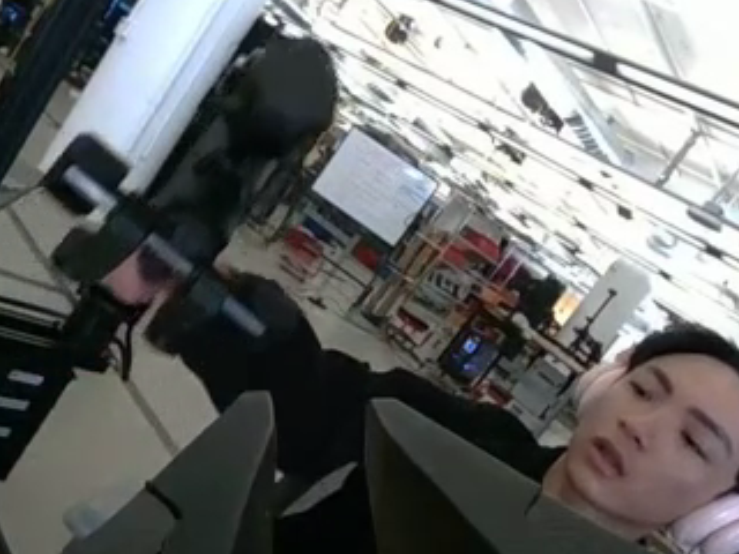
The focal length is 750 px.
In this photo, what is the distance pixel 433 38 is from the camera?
4.378 m

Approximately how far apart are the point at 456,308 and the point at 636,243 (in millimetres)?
1027

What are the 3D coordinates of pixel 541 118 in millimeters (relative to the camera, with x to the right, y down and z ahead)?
(920, -868, 4329)

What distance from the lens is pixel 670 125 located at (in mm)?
4213

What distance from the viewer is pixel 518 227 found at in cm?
436.8

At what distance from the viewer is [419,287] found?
4203 mm

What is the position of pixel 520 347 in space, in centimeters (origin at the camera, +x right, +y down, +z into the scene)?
(78.7, 38.1, 417.3)

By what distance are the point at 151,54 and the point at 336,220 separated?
4.727 ft

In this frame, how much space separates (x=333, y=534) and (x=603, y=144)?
4.005 meters

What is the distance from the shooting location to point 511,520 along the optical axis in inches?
2.76

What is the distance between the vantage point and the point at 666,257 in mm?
4267

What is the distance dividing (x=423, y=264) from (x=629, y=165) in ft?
3.967

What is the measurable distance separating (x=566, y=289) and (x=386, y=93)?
1.505 meters

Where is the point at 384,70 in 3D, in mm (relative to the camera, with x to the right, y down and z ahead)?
(67, -1200, 4445)

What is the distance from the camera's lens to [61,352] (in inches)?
28.23

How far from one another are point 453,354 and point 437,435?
4118mm

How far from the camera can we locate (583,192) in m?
4.332

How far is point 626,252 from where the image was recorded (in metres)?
4.308
